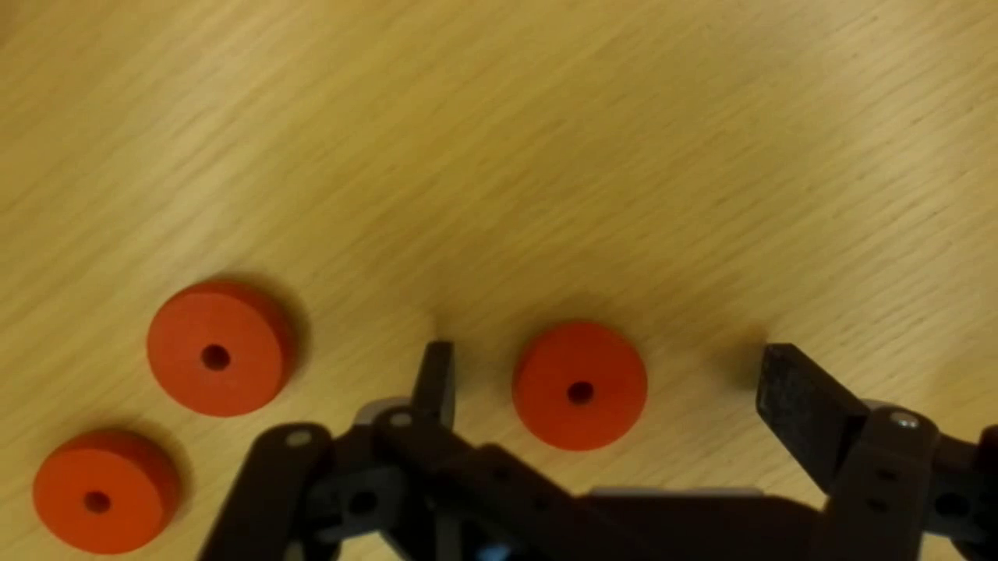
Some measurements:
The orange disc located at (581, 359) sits 152 mm from the camera.
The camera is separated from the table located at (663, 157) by 148 mm.
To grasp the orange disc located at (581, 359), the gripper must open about 36 mm.
